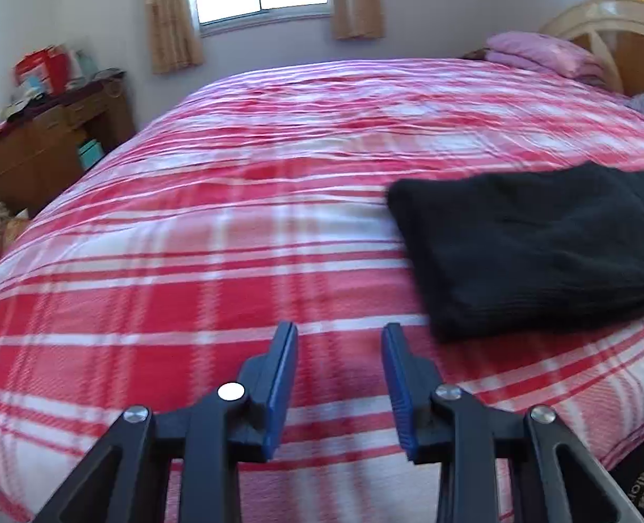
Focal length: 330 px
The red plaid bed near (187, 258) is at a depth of 17.6 centimeters.
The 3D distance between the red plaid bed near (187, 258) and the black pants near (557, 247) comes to 21.7 centimeters.
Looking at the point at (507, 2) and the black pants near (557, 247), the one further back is the point at (507, 2).
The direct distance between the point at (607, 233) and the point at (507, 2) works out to 253.6 centimeters.
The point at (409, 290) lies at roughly 16.1 centimeters from the camera.
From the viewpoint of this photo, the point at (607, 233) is 15.8 centimeters away.
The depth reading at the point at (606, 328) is 13.3 centimeters.
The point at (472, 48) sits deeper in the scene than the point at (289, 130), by 150.4 centimeters.
